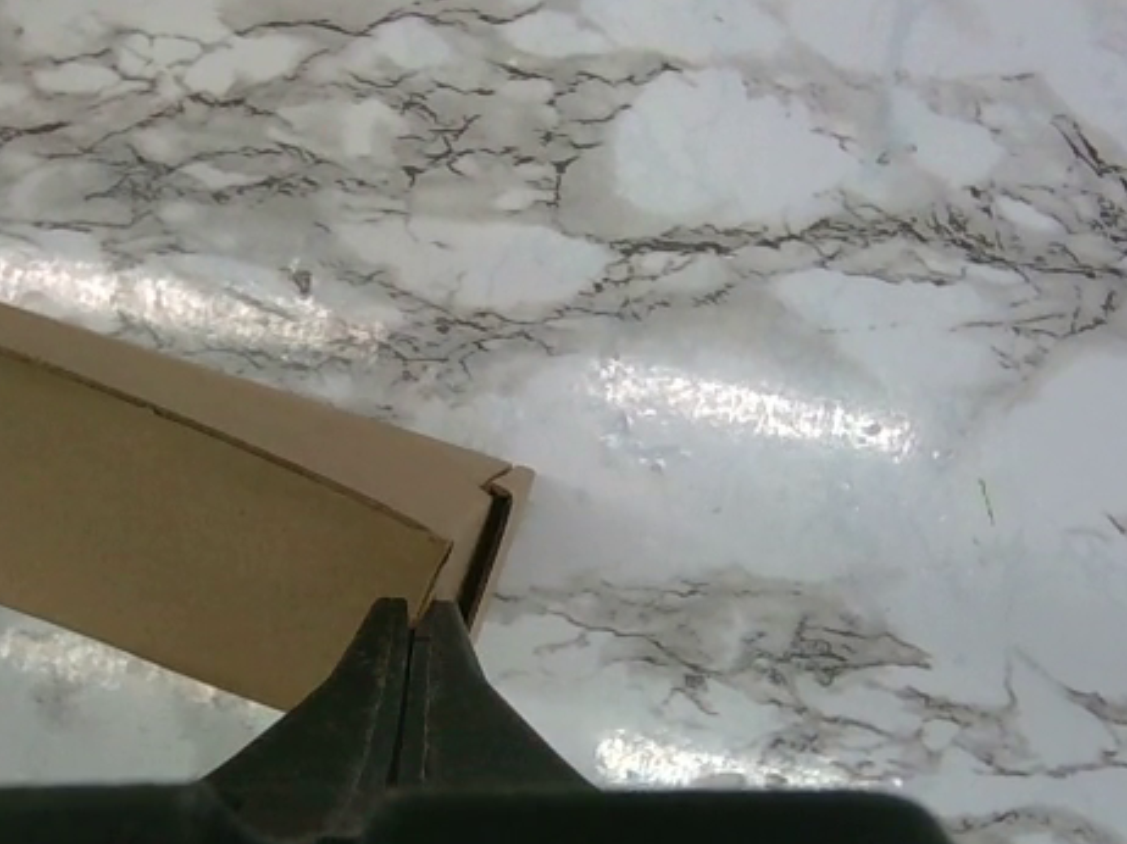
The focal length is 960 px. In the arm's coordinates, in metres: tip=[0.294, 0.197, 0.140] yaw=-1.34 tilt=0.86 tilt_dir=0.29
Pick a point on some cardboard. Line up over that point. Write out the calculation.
Cardboard: pixel (208, 520)
Spot straight below the gripper: (462, 562)
Gap right in the image ~ -0.040 m
Gap up in the image ~ 0.016 m
Image right, in the arm's axes = (cos(yaw), sin(yaw)) = (cos(-1.34), sin(-1.34)) = (0.229, -0.973)
Image up, in the arm's axes = (-sin(yaw), cos(yaw)) = (0.973, 0.229)
Move = gap right * image right + gap up * image up = -0.040 * (0.229, -0.973) + 0.016 * (0.973, 0.229) = (0.006, 0.043) m
Goal = tip + move = (0.294, 0.197) + (0.006, 0.043) = (0.300, 0.240) m
Length of the move = sqrt(0.006**2 + 0.043**2) = 0.043 m
Lined up to begin with (within 0.02 m)? 0.043 >= 0.02, so no
